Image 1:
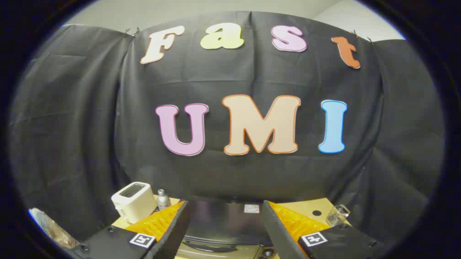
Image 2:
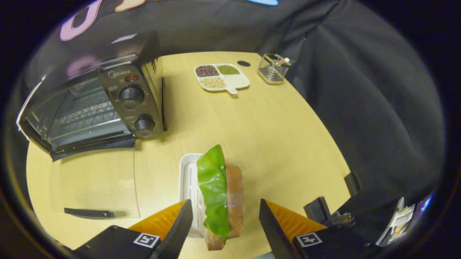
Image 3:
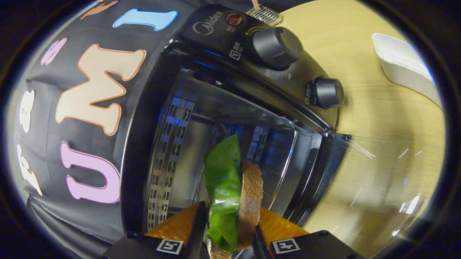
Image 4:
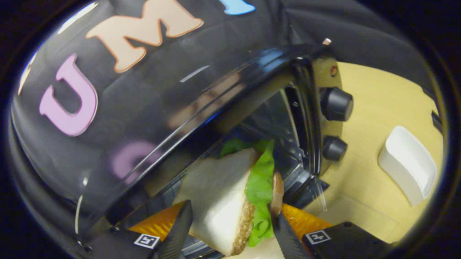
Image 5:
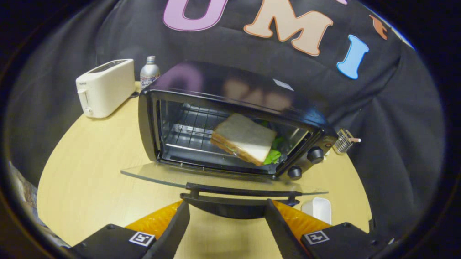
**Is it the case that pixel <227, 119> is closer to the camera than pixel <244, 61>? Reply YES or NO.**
YES

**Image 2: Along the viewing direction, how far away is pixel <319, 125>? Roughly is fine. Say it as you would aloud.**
Four hundred millimetres

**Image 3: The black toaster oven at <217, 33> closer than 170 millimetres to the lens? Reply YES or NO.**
YES

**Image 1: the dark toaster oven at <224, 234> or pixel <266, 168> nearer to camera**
The dark toaster oven at <224, 234>

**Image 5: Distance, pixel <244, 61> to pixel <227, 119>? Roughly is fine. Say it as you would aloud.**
Four hundred thirteen millimetres

